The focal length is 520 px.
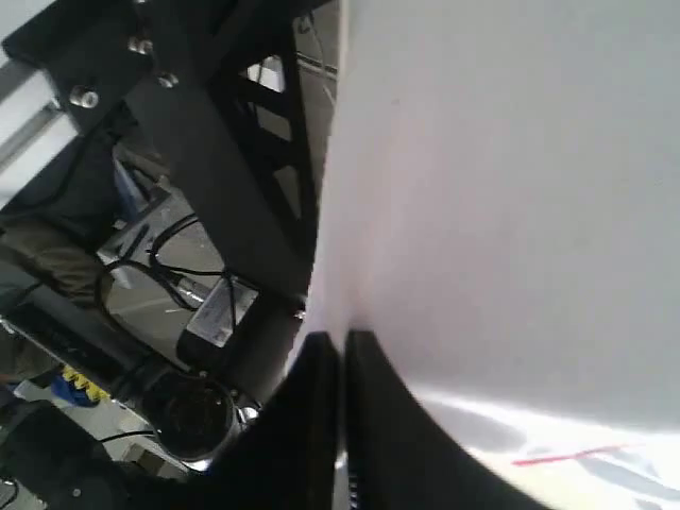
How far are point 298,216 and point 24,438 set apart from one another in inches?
10.53

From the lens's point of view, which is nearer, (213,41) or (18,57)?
(18,57)

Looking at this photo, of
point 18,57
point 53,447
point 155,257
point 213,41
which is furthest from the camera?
point 155,257

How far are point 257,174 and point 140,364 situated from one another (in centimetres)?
19.7

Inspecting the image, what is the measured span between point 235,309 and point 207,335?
3.1 cm

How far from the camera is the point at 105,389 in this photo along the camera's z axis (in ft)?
1.380

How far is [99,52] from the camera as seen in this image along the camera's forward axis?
0.782 feet

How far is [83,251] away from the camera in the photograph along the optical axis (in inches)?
40.78

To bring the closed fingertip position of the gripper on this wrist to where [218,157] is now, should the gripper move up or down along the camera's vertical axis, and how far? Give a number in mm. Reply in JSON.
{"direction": "up", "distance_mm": 81}

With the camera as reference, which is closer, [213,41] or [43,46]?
[43,46]

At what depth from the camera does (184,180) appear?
379mm

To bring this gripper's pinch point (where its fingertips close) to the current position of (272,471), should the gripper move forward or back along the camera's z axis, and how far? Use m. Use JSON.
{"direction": "back", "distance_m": 0.054}

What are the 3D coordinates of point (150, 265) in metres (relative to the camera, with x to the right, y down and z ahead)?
(-0.176, 0.032, 0.494)

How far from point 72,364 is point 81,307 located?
54mm

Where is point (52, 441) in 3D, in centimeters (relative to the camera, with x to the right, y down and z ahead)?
(-22.0, 16.2, 40.7)

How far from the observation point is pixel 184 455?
0.390m

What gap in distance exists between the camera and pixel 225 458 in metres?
0.070

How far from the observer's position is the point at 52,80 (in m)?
0.221

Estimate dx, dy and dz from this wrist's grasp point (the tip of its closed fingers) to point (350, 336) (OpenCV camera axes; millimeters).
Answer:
(1, -9, -7)

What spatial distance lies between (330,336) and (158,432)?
0.341 meters

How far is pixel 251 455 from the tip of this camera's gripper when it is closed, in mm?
51

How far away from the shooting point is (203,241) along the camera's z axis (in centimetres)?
49.9

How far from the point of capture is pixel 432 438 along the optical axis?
2.96 inches

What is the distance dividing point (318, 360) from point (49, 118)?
0.640 ft

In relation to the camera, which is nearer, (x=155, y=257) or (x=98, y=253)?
(x=155, y=257)

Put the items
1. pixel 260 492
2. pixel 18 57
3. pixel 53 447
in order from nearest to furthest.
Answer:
pixel 260 492 < pixel 18 57 < pixel 53 447

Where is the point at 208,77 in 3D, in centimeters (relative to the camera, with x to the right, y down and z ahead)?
(-7.2, -8.6, 29.2)
